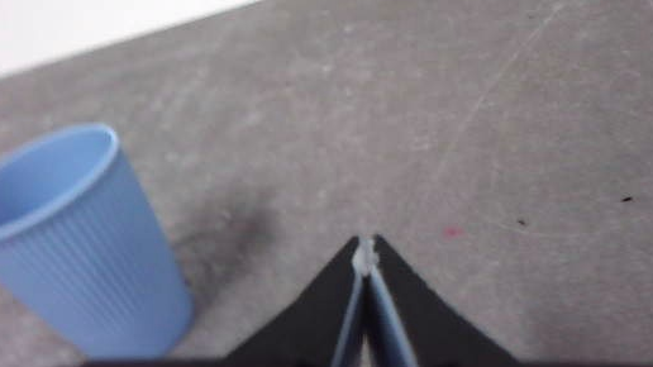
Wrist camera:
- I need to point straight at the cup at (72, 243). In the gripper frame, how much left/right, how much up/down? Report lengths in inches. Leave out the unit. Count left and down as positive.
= (+4.9, +2.3)
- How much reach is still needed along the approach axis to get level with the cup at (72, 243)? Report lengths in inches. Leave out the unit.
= 3.8
